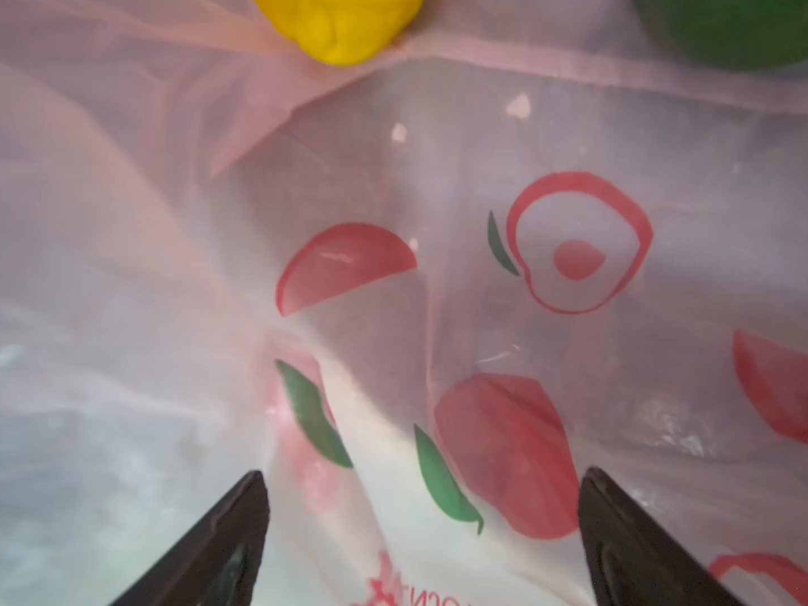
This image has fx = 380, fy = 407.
Question: Aligning with the bumpy yellow-green fruit. Lateral correction? Vertical correction?
Answer: left by 2.2 centimetres and up by 10.7 centimetres

Question: How far forward must the end effector still travel before its fingertips draw even with the bumpy yellow-green fruit?
Answer: around 8.0 centimetres

